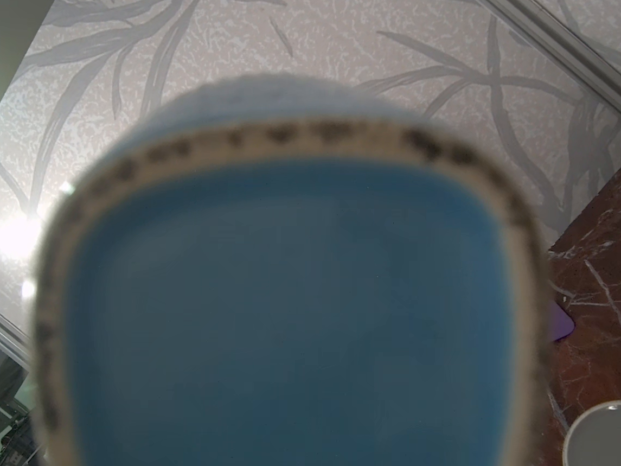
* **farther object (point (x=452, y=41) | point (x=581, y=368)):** point (x=452, y=41)
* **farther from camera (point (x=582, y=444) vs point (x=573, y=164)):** point (x=573, y=164)
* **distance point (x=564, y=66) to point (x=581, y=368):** 45.7 cm
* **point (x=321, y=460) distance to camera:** 7.7 cm
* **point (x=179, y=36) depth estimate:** 63.4 cm
